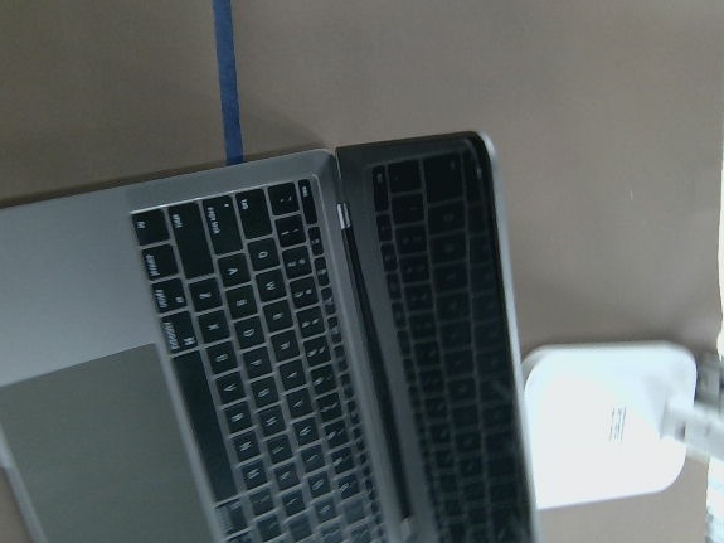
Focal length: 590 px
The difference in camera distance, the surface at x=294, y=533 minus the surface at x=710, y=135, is -0.109 m.
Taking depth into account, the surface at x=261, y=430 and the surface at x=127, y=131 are 0.186 m apart.
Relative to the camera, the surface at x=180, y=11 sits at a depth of 0.307 m.
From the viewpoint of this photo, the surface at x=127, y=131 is 0.305 m away.
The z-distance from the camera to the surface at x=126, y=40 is 0.299 m.
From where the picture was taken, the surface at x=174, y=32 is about 0.307 m away.
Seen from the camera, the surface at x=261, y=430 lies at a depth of 0.353 m.
